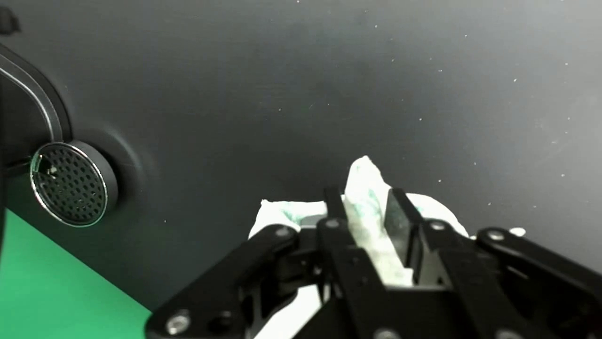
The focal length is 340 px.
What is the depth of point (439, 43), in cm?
26.8
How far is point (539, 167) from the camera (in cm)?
28.1
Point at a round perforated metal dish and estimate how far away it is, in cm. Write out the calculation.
Location: (73, 183)
Edge pixels: (38, 149), (105, 212)
Size in the image = √((105 − 38)² + (212 − 149)²) = 92 px
Real size ≈ 8.9 cm
Distance = focal length × real size / size in the image = 340 × 8.9 / 92 = 32.9 cm
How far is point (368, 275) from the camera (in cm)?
9.2
